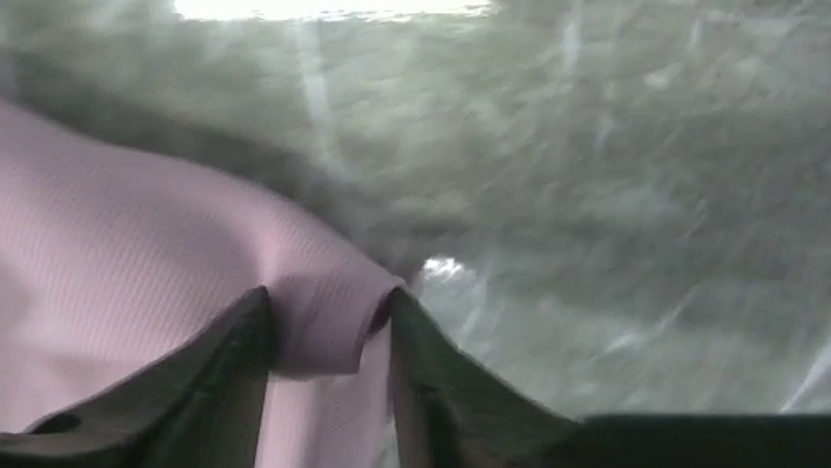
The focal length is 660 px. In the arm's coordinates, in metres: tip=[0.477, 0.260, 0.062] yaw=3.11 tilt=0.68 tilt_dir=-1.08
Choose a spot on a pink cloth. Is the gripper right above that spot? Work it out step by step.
Pink cloth: at (44, 258)
Going straight down, the gripper lands at: (327, 304)
Gap right in the picture ≈ -0.064 m
Gap up in the picture ≈ 0.008 m
Picture right, in the arm's axes = (cos(yaw), sin(yaw)) = (cos(3.11), sin(3.11)) = (-1.000, 0.032)
Picture up, in the arm's axes = (-sin(yaw), cos(yaw)) = (-0.032, -1.000)
Move = gap right · picture right + gap up · picture up = -0.064 · (-1.000, 0.032) + 0.008 · (-0.032, -1.000) = (0.064, -0.010) m
Target = tip + move = (0.477, 0.260) + (0.064, -0.010) = (0.541, 0.250) m
Length of the move = √(0.064² + (-0.010)²) = 0.065 m
Lined up (within 0.02 m)? 0.065 ≥ 0.02, so no
